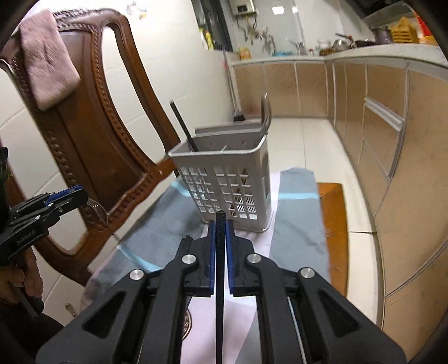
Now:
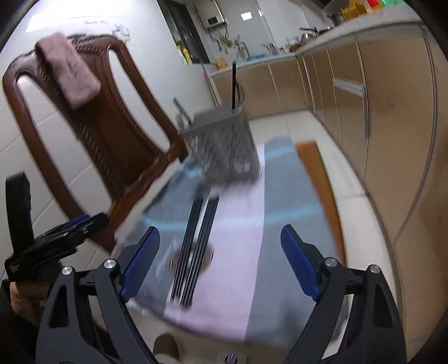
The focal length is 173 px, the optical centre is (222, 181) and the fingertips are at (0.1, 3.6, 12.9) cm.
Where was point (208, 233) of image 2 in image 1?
[189, 298]
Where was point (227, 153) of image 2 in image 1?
[231, 194]
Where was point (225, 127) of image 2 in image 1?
[233, 164]
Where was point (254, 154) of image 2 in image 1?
[267, 199]
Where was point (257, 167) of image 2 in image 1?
[267, 215]
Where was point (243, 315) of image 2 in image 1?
out of view
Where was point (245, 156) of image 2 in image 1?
[254, 202]
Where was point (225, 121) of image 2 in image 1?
[234, 156]
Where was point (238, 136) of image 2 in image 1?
[250, 179]
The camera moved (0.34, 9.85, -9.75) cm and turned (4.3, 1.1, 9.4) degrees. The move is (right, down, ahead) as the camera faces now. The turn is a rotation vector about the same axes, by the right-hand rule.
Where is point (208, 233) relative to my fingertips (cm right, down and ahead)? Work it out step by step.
Match in image 1: (189, 298)
Lens distortion: too large to triangulate
Estimated depth ~ 29.6 cm
Right of the camera ~ -2.5 cm
Down from the camera ~ 9.2 cm
From the fingertips = (right, down, depth) - fingertips = (-2.5, 9.2, 29.6) - (0.1, 3.6, 12.9) = (-2.6, 5.6, 16.7) cm
Between the fingers? no
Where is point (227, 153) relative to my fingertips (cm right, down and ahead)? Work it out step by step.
Match in image 1: (231, 194)
Lens distortion: small
Without the rotation = (231, 194) rotated by (-4.3, -1.1, -9.4) degrees = (231, 206)
Disparity in y = 206 - 153 = 53 px
Pixels from centre = 206 - 181 = 25 px
Depth = (focal length * move down - pixels from centre * move ahead) / disparity = (173 * 9.85 - 25 * (-9.75)) / 53 = (1704.05 - (-243.75)) / 53 = 1947.8 / 53 = 36.8 cm
Right of the camera ~ 1.2 cm
Down from the camera ~ -6.0 cm
From the fingertips = (right, down, depth) - fingertips = (1.2, -6.0, 36.8) - (0.1, 3.6, 12.9) = (1.1, -9.6, 23.9) cm
Between the fingers? no
